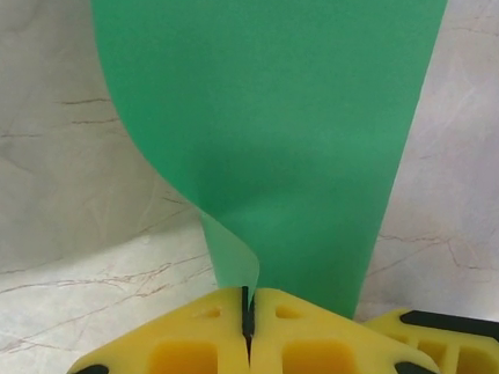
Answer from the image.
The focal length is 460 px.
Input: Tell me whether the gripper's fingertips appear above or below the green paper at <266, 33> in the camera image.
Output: below
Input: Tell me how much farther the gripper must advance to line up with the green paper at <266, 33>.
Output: 3.5 centimetres
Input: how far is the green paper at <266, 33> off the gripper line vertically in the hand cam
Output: 4.9 centimetres up
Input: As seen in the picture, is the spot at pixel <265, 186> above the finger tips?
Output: yes
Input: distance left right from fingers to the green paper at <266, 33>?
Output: 0.4 centimetres right
